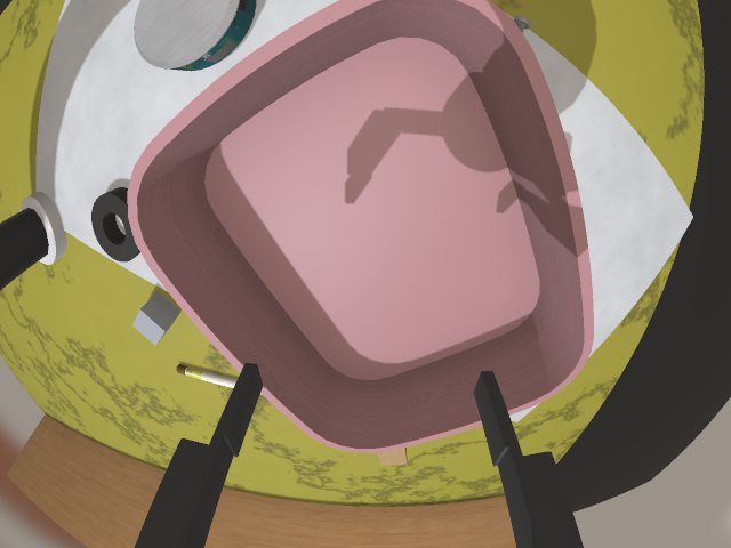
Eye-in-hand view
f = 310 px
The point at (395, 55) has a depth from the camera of 15.9 cm.
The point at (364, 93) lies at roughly 17.3 cm from the camera.
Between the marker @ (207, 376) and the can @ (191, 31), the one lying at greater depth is the marker.
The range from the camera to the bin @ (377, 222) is 21.7 cm.
